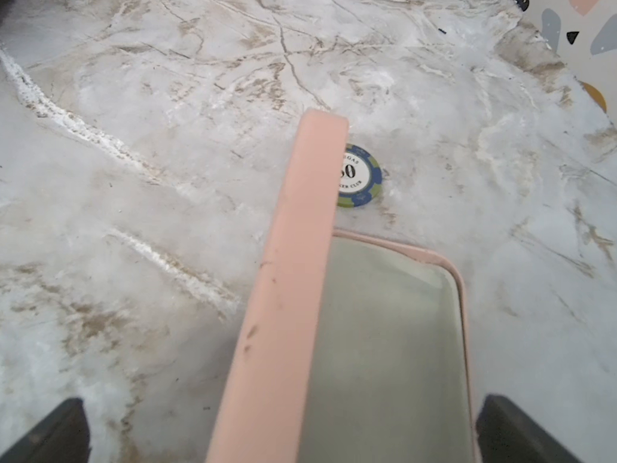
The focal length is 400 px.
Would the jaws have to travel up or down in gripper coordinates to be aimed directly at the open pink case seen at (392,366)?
down
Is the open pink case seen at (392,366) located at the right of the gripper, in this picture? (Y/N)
Y
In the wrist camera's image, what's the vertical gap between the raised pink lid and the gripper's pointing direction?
1.3 inches up
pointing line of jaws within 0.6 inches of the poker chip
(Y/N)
N
